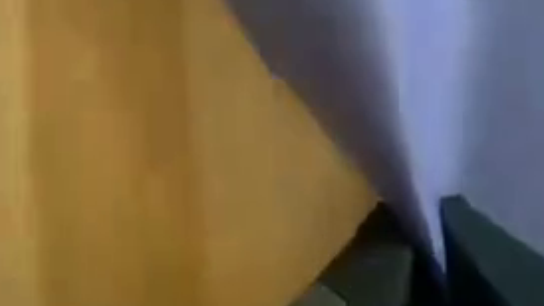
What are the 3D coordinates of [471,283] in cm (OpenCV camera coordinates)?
(2.5, 1.6, 7.9)

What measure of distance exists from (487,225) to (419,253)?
0.036 ft

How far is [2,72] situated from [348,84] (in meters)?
0.057

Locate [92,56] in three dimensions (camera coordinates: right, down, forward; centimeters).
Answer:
(-2.9, -1.6, 11.0)

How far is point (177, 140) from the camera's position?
10.7 centimetres

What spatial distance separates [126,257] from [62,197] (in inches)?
0.55

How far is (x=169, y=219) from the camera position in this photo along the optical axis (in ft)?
0.346

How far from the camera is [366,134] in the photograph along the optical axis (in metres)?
0.107

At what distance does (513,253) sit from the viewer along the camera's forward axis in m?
0.079

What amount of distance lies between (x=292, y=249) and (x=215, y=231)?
0.013m

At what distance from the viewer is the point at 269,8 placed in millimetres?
115

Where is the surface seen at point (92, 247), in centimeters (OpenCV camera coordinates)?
(-2.8, 1.5, 10.7)

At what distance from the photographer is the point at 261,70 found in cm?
10.9

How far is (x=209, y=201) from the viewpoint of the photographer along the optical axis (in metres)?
0.105

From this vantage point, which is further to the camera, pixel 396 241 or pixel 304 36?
pixel 304 36

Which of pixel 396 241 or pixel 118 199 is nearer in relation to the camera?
pixel 396 241

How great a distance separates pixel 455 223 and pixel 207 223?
3.9 centimetres

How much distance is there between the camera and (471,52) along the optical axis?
0.352ft

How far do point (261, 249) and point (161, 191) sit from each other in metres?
0.018

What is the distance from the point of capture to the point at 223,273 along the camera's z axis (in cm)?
10.4
